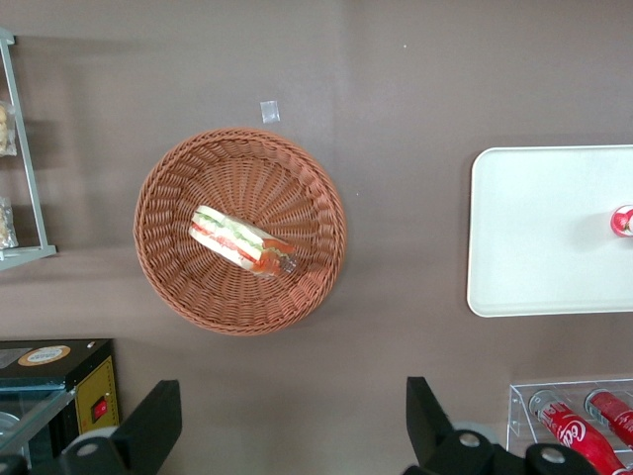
Relative to the camera, point (21,87) sits at a depth of 0.55 m.
Point (439,432) and point (200,148) sit about 0.49 m from each other.
Going straight from point (579,93) to point (178,424) covers 0.68 m.
Point (21,87) and point (167,270) sit about 0.34 m from each other.
